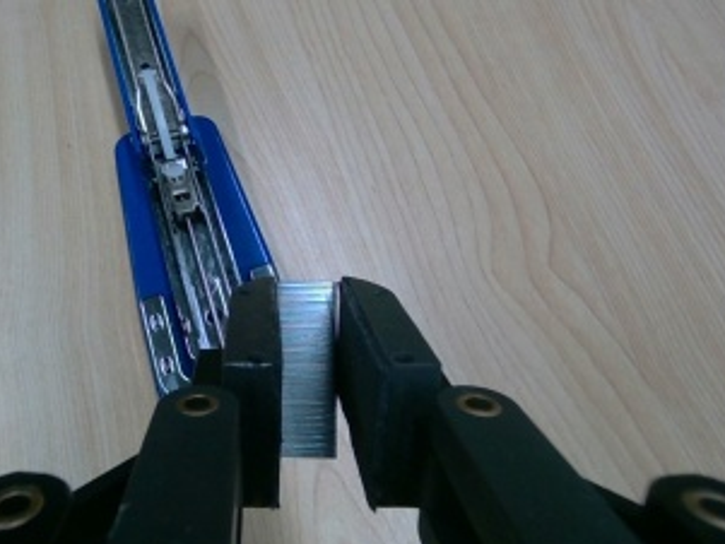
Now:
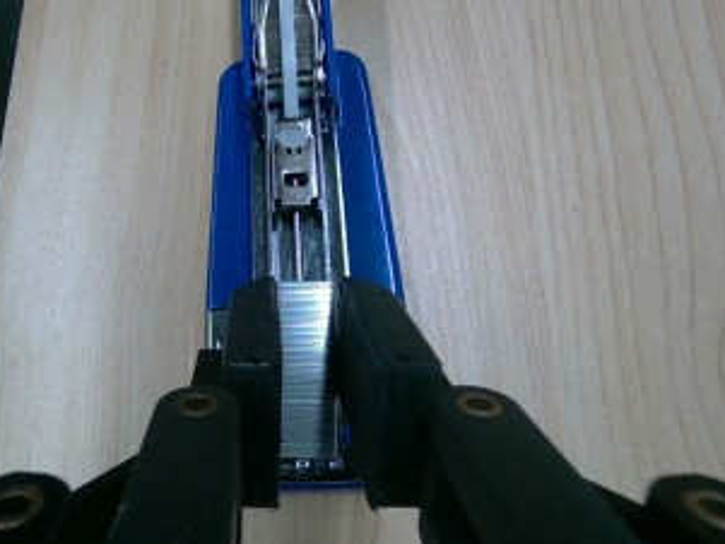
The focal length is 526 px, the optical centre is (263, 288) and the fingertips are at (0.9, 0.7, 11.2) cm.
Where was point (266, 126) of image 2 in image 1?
[154, 169]
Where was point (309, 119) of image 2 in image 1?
[183, 158]
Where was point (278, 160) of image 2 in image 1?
[167, 187]
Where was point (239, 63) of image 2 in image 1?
[126, 135]
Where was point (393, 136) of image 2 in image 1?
[245, 165]
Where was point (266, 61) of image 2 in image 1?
[146, 127]
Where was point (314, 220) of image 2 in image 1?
[201, 223]
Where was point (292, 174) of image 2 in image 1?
[179, 194]
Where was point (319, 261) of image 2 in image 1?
[209, 246]
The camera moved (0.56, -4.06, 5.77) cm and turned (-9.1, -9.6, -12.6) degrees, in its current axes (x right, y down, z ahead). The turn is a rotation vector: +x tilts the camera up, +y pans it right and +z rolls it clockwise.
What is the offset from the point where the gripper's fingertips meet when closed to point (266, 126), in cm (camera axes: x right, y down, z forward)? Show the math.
Match in image 1: (154, 169)
Lens distortion: small
Without the rotation = (154, 169) rotated by (9.1, 9.6, 12.6) degrees = (279, 68)
Parallax in y = 68 - 126 = -58 px
Pixels from centre = 68 - 288 = -220 px
Depth = (focal length * move down - pixels from centre * move ahead) / parallax = (526 * (-4.06) - (-220) * 5.77) / (-58) = (-2135.56 - (-1269.4)) / (-58) = -866.16 / (-58) = 14.9 cm
Right of the camera = (x - centre x) * depth / focal length = (266 - 263) * 14.9 / 526 = 0.1 cm
Down from the camera = (y - centre y) * depth / focal length = (126 - 288) * 14.9 / 526 = -4.6 cm
Offset = (right, down, depth) - fingertips = (0.1, -4.6, 14.9) - (0.9, 0.7, 11.2) = (-0.8, -5.3, 3.7) cm
Between the fingers? no
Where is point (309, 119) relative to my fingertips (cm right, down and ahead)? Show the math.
Match in image 1: (183, 158)
Lens distortion: small
Without the rotation = (183, 158) rotated by (9.1, 9.6, 12.6) degrees = (310, 61)
Parallax in y = 61 - 119 = -58 px
Pixels from centre = 61 - 288 = -227 px
Depth = (focal length * move down - pixels from centre * move ahead) / parallax = (526 * (-4.06) - (-227) * 5.77) / (-58) = (-2135.56 - (-1309.79)) / (-58) = -825.77 / (-58) = 14.2 cm
Right of the camera = (x - centre x) * depth / focal length = (309 - 263) * 14.2 / 526 = 1.2 cm
Down from the camera = (y - centre y) * depth / focal length = (119 - 288) * 14.2 / 526 = -4.6 cm
Offset = (right, down, depth) - fingertips = (1.2, -4.6, 14.2) - (0.9, 0.7, 11.2) = (0.3, -5.3, 3.0) cm
Between the fingers? no
